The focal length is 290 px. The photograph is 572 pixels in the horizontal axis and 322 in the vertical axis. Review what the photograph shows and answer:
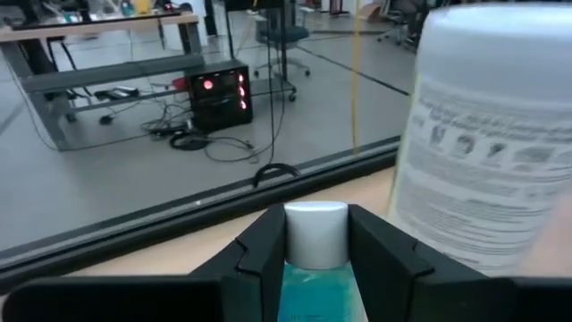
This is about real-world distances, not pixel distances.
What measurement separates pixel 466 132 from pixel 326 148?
1.976 metres

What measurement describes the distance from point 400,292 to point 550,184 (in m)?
0.148

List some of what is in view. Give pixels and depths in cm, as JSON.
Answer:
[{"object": "white cap", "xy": [315, 227], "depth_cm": 9.5}, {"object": "small blue white-capped toothpaste tube", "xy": [315, 265], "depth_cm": 9.3}]

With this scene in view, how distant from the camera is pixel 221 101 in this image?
7.607 feet

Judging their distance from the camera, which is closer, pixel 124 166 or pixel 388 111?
pixel 124 166

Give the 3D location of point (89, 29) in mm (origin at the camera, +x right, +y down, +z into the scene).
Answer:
(-1311, -884, 1891)

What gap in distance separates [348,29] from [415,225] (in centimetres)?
579.0

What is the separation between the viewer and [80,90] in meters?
2.520

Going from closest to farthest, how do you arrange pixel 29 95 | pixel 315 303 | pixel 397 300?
pixel 397 300 → pixel 315 303 → pixel 29 95

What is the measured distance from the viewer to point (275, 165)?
150.4 centimetres

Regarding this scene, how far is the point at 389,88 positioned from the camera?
10.171 ft

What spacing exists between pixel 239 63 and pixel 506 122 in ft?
7.743

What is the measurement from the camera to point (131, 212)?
1.606 meters

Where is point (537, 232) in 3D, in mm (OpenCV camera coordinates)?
(155, 42, 178)

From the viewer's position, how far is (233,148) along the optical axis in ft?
7.038

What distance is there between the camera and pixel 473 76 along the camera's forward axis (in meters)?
0.141

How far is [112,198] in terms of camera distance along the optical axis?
1.709 meters

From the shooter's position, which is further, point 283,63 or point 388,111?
point 283,63
